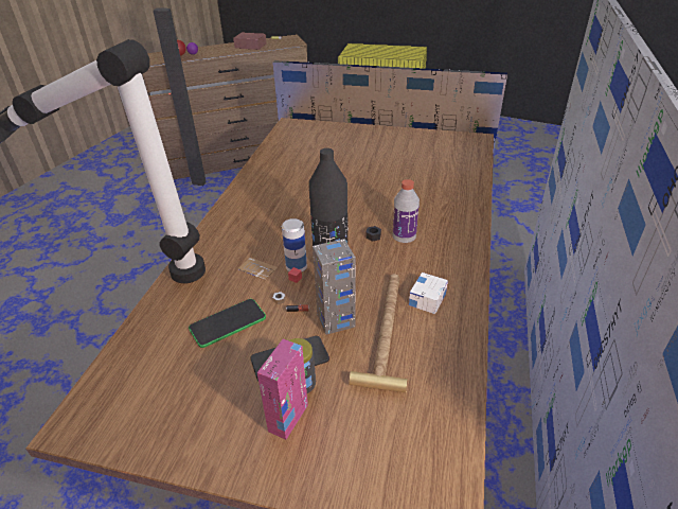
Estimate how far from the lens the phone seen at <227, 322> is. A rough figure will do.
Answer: 46 inches
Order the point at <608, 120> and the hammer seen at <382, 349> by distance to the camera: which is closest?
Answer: the hammer seen at <382, 349>
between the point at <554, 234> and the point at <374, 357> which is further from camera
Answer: the point at <554, 234>
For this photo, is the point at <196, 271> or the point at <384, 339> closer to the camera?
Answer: the point at <384, 339>
